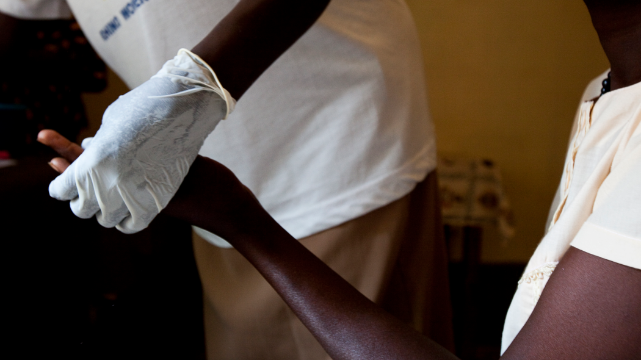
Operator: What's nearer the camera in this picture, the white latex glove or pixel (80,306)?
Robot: white latex glove
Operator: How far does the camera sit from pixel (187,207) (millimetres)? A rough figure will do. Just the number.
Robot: 491
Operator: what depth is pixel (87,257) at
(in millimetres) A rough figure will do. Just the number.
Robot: 571
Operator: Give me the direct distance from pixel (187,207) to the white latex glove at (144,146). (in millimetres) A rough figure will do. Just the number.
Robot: 86
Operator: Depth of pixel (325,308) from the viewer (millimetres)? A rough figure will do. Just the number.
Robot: 486
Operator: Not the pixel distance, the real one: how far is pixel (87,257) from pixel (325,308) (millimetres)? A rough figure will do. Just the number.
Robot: 267
